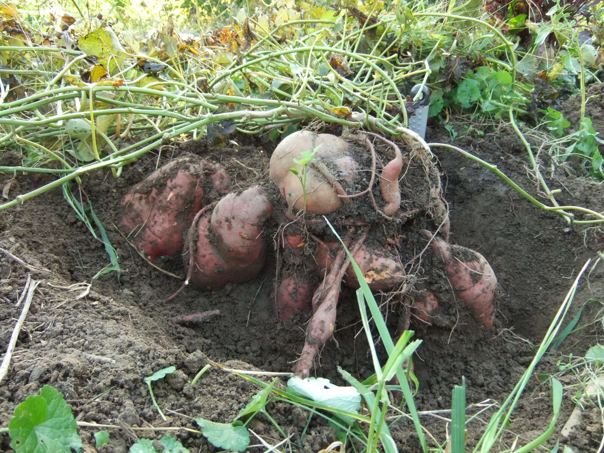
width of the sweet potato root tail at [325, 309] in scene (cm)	2.5
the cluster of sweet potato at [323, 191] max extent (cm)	44.0
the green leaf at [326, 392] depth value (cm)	50.0
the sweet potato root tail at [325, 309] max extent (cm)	17.2
